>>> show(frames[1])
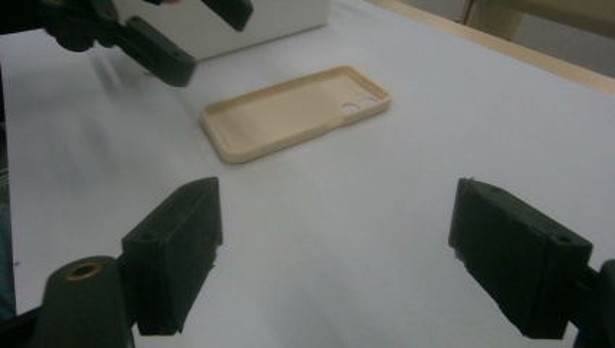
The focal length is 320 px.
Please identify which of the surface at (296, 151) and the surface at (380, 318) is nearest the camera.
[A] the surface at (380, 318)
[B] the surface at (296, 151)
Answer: A
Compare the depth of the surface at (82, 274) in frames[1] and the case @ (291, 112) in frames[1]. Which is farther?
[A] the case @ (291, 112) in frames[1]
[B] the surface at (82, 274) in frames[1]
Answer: A
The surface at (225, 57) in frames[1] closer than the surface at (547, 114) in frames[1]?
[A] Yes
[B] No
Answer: B
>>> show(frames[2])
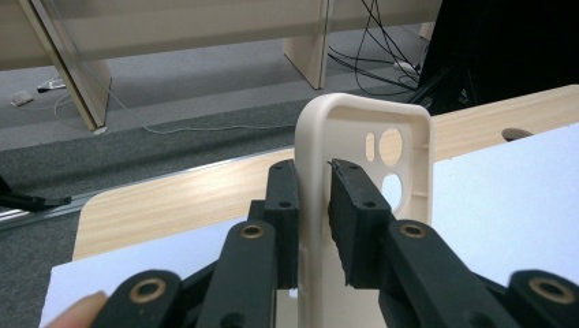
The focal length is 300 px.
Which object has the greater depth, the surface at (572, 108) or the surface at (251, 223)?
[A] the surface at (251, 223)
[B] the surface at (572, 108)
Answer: B
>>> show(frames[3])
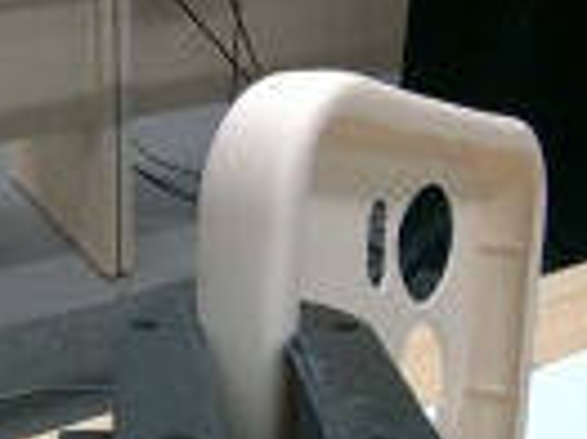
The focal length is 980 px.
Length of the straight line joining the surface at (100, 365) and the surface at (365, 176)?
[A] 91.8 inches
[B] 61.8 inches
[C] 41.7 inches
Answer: B
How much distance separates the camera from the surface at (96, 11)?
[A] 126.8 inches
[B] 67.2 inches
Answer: B
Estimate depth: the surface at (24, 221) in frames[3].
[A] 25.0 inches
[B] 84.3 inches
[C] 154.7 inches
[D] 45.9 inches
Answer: B
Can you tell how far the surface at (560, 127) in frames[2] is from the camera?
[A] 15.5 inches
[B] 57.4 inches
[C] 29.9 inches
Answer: A
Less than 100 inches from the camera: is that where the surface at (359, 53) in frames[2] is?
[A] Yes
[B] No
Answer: A
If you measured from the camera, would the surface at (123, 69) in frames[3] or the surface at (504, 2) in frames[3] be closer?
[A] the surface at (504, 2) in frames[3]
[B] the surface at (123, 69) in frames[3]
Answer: A
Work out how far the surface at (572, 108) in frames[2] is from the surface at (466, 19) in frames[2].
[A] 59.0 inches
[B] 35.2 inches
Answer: B
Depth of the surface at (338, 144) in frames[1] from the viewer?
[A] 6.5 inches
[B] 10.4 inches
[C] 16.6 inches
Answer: B
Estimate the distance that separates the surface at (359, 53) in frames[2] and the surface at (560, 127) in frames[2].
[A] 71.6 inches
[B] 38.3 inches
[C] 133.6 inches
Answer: A
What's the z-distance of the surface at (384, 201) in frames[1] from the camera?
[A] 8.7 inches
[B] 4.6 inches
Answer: A
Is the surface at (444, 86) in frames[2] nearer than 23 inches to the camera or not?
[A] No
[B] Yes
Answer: A
